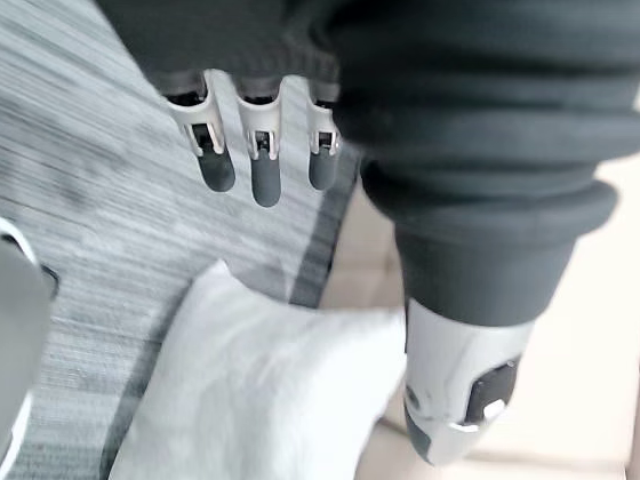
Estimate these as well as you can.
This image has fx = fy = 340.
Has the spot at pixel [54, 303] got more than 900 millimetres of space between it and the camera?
no
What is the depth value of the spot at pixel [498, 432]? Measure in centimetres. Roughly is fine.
33
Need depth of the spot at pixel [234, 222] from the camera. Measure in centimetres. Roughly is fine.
63
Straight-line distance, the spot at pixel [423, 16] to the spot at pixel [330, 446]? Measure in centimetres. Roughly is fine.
33
